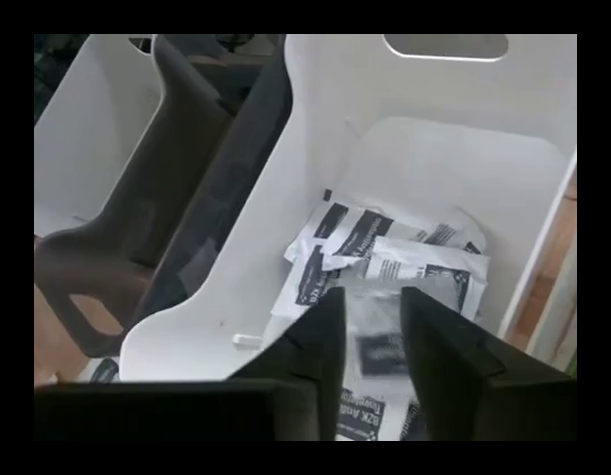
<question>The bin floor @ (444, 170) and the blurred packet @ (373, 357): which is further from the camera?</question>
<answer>the bin floor</answer>
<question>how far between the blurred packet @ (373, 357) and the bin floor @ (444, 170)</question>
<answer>10.3 centimetres</answer>
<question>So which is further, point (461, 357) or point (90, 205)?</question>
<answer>point (90, 205)</answer>
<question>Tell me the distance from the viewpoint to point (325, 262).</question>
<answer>19.4 centimetres</answer>
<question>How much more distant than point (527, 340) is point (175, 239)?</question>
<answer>3.0 centimetres</answer>
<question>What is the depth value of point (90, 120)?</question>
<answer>37.4 centimetres</answer>
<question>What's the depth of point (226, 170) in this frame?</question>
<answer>18.1 centimetres</answer>
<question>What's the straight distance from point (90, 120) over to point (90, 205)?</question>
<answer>8.3 centimetres</answer>
